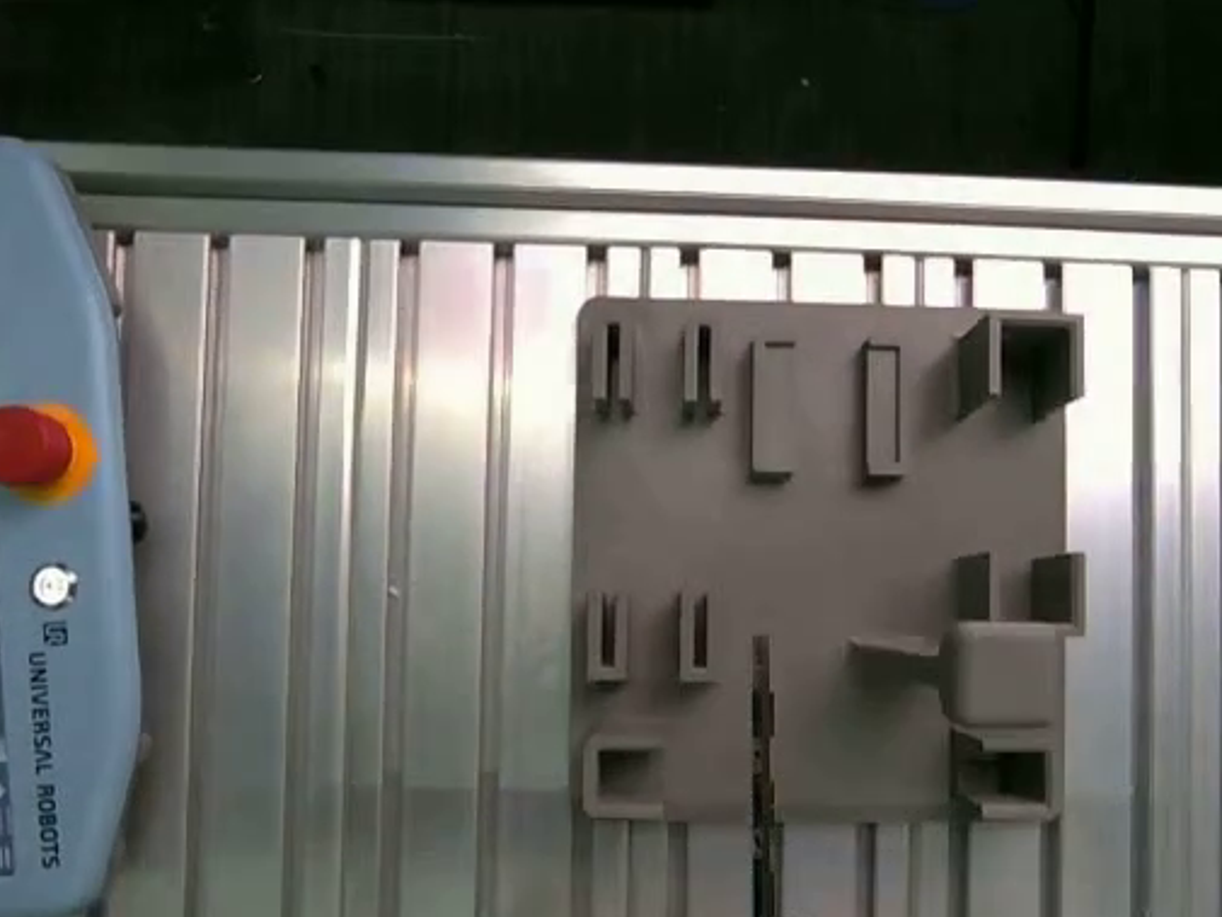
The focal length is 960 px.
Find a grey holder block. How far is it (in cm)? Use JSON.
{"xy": [1015, 354], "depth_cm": 40.1}
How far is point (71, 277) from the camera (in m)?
0.354
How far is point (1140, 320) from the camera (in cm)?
42.2
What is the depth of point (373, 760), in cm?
39.6
